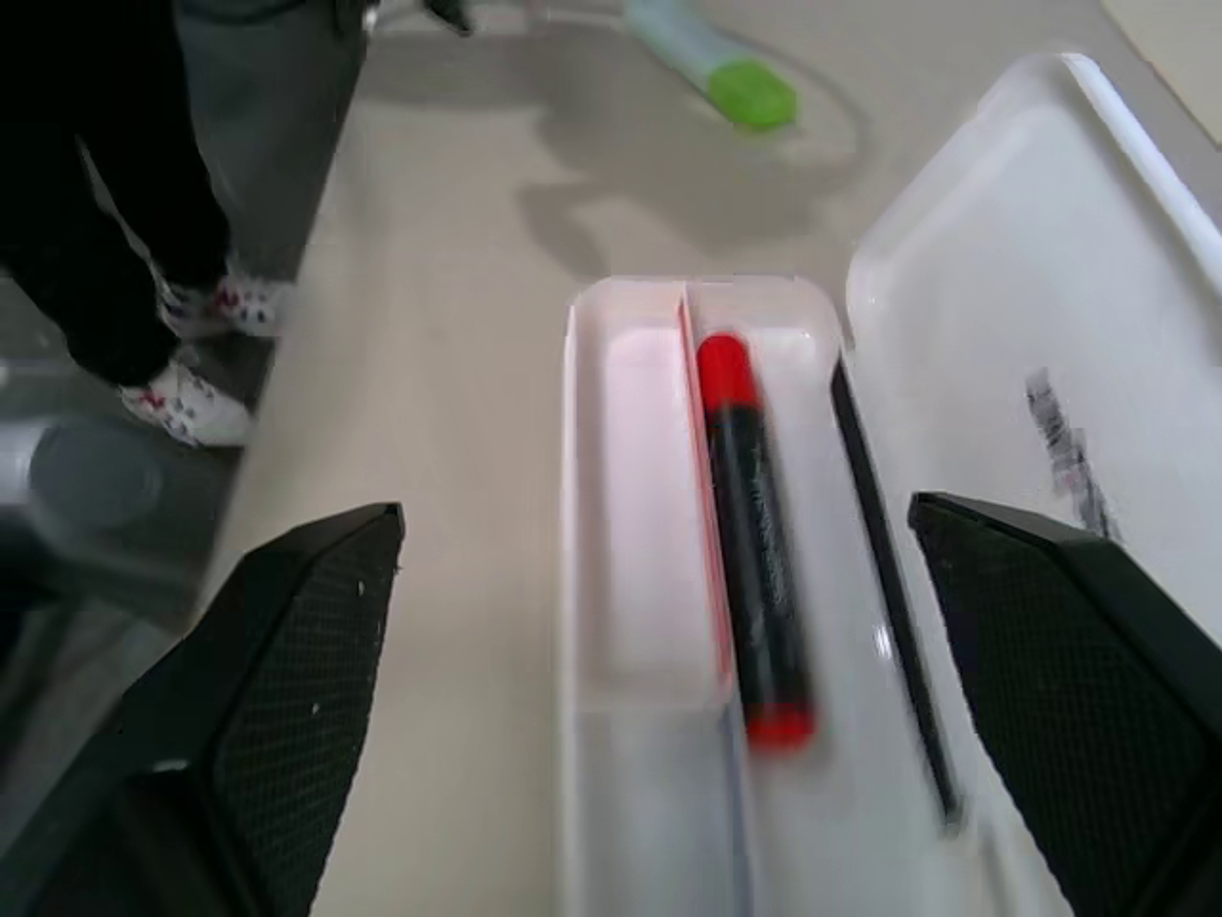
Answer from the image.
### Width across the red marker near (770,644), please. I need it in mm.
16 millimeters

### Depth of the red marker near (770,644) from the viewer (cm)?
18.5 centimeters

